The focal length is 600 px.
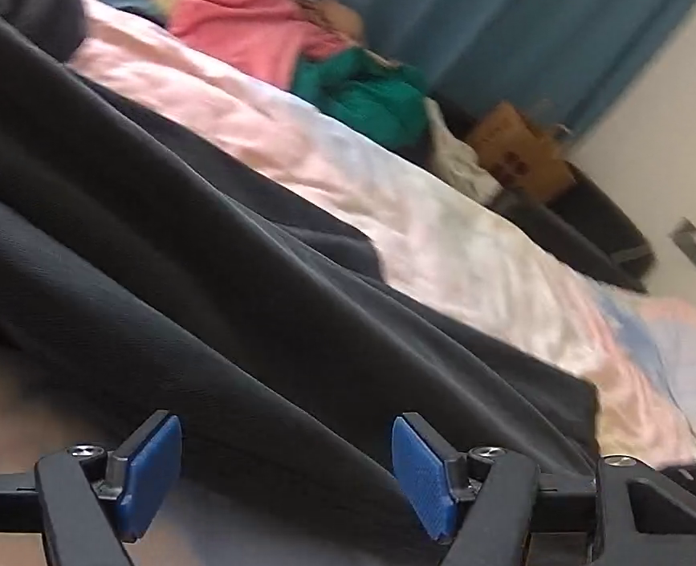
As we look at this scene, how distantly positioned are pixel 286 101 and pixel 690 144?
169.3cm

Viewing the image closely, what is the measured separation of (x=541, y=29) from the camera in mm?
1743

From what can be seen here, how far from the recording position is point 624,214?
179.8 cm

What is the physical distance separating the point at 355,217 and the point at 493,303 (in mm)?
193

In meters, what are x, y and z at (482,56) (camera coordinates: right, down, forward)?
(0.430, -0.699, 1.752)

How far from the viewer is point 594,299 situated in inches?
36.66

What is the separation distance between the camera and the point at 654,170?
1824 millimetres

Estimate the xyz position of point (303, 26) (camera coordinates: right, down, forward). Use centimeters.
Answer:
(-9.7, -60.2, 132.5)

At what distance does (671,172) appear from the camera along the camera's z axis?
1771 mm

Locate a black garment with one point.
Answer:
[26, 204]

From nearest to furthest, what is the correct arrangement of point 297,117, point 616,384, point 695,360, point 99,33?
point 99,33 → point 297,117 → point 616,384 → point 695,360

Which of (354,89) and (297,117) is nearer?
(297,117)

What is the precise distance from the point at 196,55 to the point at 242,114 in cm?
8.0

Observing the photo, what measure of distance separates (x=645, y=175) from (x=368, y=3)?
1.080 m

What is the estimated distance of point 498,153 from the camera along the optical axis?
69.15 inches

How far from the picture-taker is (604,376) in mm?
682

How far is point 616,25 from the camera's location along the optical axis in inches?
70.16

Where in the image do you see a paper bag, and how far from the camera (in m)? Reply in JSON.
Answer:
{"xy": [520, 140], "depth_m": 1.722}

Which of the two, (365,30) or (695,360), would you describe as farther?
(365,30)
